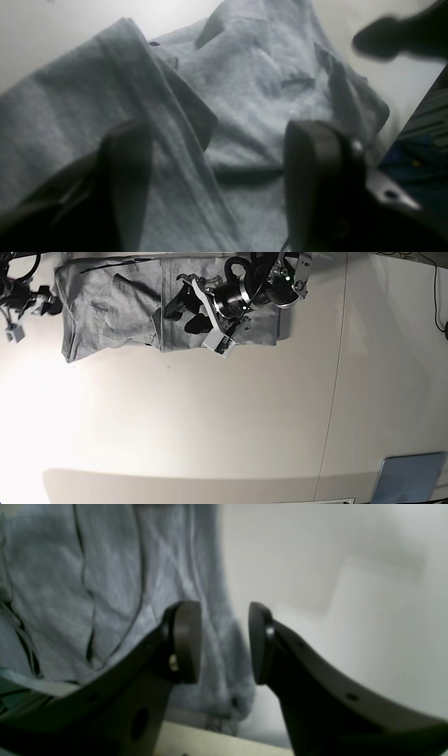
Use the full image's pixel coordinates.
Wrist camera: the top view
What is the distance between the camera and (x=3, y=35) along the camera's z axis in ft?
0.603

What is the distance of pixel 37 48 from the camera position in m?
0.192

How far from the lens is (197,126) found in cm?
21.7

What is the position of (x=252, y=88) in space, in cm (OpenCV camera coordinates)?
(2.2, -2.8, 25.5)

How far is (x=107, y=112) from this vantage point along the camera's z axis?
191 millimetres

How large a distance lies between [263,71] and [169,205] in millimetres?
126

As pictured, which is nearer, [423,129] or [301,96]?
[301,96]

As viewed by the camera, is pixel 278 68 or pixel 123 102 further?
pixel 278 68

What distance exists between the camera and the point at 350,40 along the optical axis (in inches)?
14.94

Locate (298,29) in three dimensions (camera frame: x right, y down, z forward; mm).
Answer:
(62, -80, 285)

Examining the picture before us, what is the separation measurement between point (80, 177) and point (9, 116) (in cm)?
11.2

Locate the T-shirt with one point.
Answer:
(13, 139)

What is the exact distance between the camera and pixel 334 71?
31.9 cm

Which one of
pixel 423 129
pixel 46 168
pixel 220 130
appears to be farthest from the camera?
pixel 423 129

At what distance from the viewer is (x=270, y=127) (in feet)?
0.825

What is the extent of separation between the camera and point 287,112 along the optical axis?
0.891 ft

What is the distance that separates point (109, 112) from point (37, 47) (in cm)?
5.4

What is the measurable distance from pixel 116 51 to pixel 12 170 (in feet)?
0.272
